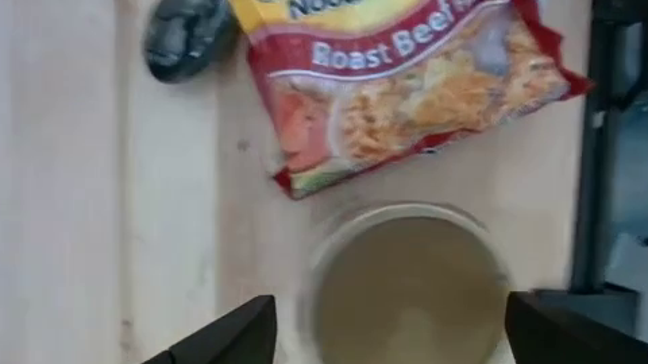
The approach-axis offset between the TCP and the tan-lidded jar is 8 mm.
In its own frame, the gripper should go toward the tan-lidded jar by 5 mm to the right and 0 mm up.
